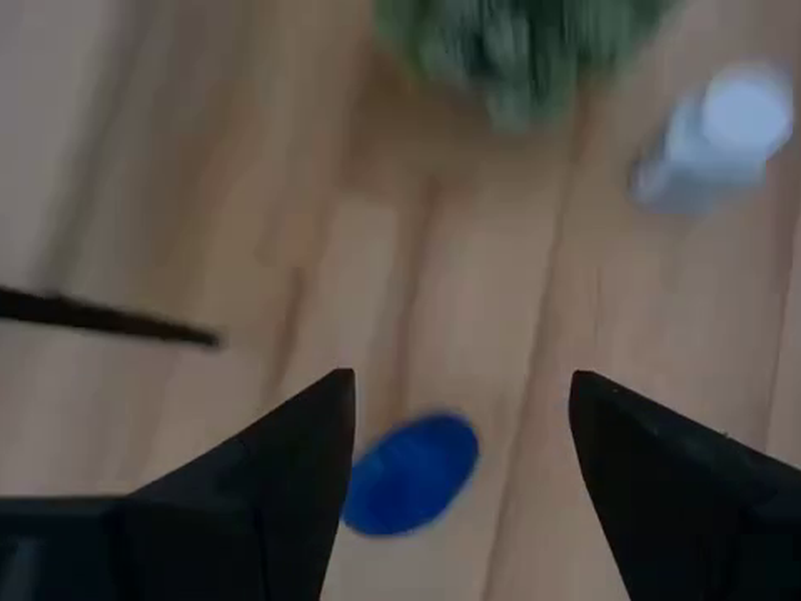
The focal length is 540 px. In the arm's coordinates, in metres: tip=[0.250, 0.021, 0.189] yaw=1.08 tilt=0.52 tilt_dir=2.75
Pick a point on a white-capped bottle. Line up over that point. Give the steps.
White-capped bottle: pixel (728, 131)
Spot straight below the gripper: (463, 399)
Gap right in the image ~ 0.120 m
Gap up in the image ~ 0.119 m
Image right, in the arm's axes = (cos(yaw), sin(yaw)) = (cos(1.08), sin(1.08)) = (0.471, 0.882)
Image up, in the arm's axes = (-sin(yaw), cos(yaw)) = (-0.882, 0.471)
Move = gap right * image right + gap up * image up = 0.120 * (0.471, 0.882) + 0.119 * (-0.882, 0.471) = (-0.048, 0.162) m
Goal = tip + move = (0.250, 0.021) + (-0.048, 0.162) = (0.202, 0.183) m
Distance to move = sqrt((-0.048)**2 + 0.162**2) = 0.169 m
Lined up to begin with (within 0.02 m)? 0.169 >= 0.02, so no
